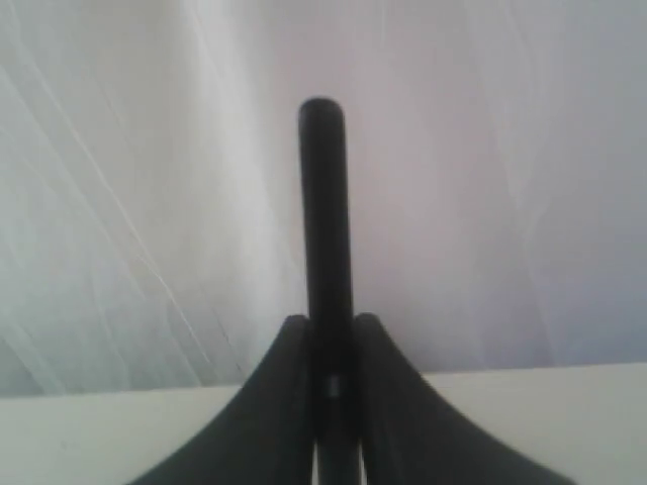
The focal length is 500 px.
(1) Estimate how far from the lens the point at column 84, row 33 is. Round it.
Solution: 0.52 metres
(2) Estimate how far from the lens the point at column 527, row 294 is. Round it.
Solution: 0.53 metres
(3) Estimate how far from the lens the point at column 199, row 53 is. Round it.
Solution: 0.49 metres
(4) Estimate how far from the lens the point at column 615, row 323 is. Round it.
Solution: 0.51 metres
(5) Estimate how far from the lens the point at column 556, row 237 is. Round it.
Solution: 0.49 metres
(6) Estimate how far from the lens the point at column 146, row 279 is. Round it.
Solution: 0.67 metres
